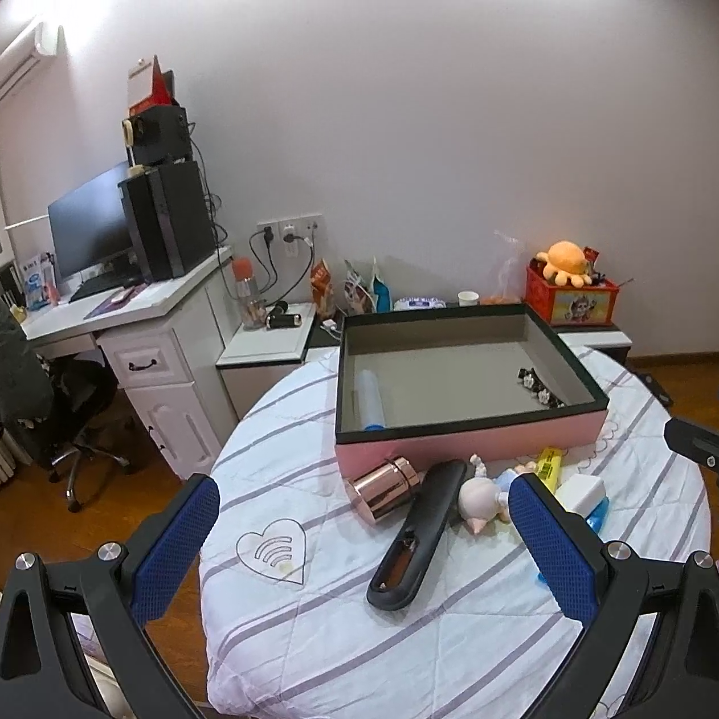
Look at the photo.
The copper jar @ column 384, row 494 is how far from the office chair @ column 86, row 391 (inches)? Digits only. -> 54.3
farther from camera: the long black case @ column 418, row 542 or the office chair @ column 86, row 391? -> office chair
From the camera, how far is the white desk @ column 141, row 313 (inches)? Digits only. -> 31.5
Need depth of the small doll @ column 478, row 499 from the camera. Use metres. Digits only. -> 0.262
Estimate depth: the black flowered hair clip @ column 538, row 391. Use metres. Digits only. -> 0.383
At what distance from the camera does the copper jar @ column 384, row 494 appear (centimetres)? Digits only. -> 27.3
